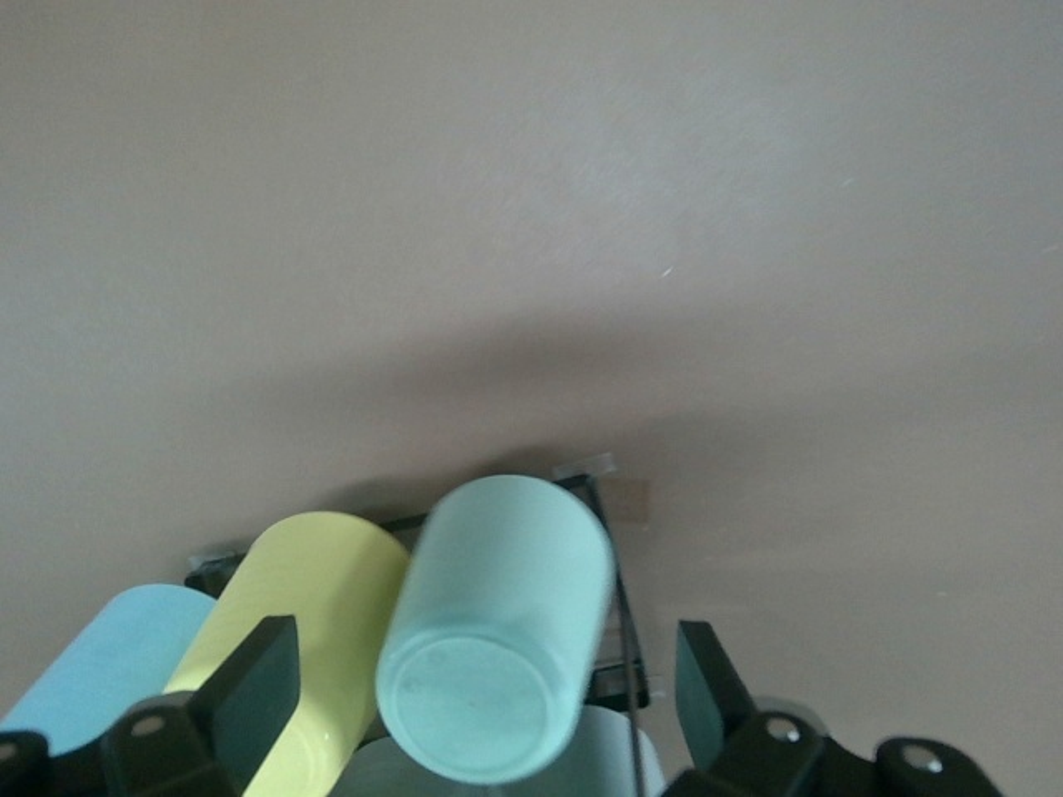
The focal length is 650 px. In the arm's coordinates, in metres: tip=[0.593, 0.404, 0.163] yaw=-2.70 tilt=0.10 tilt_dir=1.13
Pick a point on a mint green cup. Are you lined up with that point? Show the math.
Mint green cup: pixel (492, 640)
Where the gripper would land: (506, 583)
Gap right in the image ≈ -0.002 m
Gap up in the image ≈ -0.009 m
Image right, in the arm's axes = (cos(yaw), sin(yaw)) = (cos(-2.70), sin(-2.70)) = (-0.904, -0.427)
Image up, in the arm's axes = (-sin(yaw), cos(yaw)) = (0.427, -0.904)
Move = gap right × image right + gap up × image up = -0.002 × (-0.904, -0.427) + (-0.009) × (0.427, -0.904) = (-0.002, 0.009) m
New position = tip + move = (0.593, 0.404) + (-0.002, 0.009) = (0.591, 0.413) m
Length of the move = √((-0.002)² + 0.009²) = 0.009 m
Lined up (within 0.02 m)? 0.009 < 0.02, so yes
